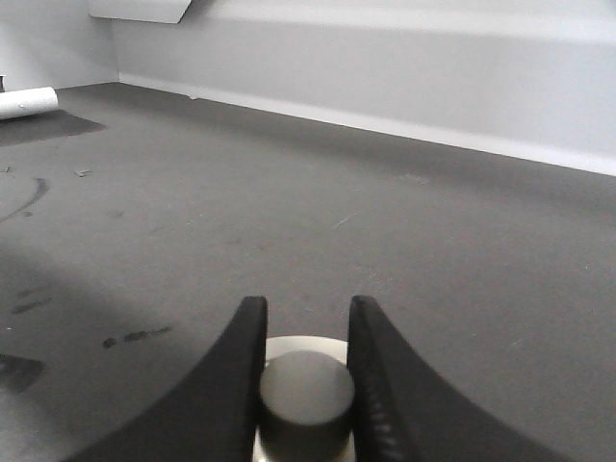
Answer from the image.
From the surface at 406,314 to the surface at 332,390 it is 0.22 m.
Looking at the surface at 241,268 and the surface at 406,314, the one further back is the surface at 241,268.
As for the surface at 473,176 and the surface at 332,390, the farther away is the surface at 473,176.
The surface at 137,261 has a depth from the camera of 0.36 m.
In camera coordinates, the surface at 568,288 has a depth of 0.35 m.
